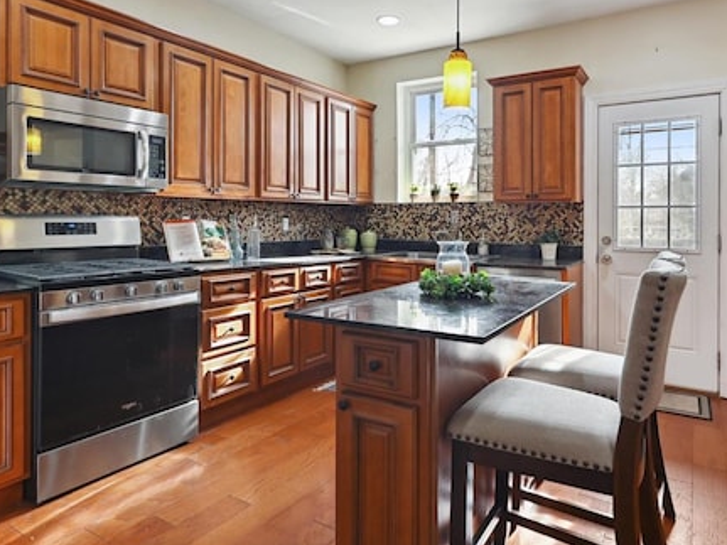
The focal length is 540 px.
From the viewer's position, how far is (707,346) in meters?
3.68

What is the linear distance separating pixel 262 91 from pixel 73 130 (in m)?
1.44

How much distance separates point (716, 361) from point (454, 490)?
3.07 m

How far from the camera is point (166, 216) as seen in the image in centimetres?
363

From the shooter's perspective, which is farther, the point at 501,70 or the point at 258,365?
the point at 501,70

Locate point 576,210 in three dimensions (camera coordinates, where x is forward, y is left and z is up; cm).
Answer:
(418, -168, 49)

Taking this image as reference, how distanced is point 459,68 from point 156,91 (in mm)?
1877

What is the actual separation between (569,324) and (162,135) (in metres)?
2.97

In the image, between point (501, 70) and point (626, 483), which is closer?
point (626, 483)

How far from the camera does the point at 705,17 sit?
3638 millimetres

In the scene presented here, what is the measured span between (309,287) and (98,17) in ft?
6.72

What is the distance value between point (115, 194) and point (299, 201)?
4.71ft

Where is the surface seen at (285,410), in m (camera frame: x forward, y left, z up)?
(3.49, 0.50, -0.89)

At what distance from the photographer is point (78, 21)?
2808 mm

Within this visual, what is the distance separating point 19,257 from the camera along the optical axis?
9.26 ft

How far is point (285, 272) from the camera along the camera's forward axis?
3.70m

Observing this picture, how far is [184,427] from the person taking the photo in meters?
2.96

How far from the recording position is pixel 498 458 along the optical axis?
4.89ft

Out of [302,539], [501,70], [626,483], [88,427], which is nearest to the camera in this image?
[626,483]

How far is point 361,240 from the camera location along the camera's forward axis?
16.9ft

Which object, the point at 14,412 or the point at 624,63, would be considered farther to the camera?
the point at 624,63

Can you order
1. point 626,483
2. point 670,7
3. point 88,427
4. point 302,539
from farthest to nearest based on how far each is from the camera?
1. point 670,7
2. point 88,427
3. point 302,539
4. point 626,483

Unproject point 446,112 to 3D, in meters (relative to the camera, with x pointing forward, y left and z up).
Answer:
(4.92, -0.77, 1.47)
